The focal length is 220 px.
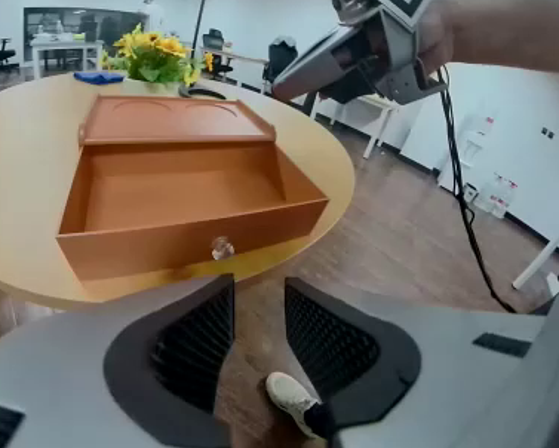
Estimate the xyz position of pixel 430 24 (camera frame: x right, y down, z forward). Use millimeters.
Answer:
(127, -147, 114)

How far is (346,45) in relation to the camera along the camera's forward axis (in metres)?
0.141

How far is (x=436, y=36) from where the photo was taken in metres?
0.122

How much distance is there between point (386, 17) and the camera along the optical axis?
11.1cm

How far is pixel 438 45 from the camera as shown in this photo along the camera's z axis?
13.1cm

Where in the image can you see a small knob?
[221,249]

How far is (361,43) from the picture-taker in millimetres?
139

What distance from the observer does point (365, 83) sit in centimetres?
17.8

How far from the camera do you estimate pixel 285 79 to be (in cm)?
17.5

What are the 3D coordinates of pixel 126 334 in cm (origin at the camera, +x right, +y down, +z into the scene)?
(-5.0, 4.1, 6.8)

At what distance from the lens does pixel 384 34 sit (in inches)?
4.84
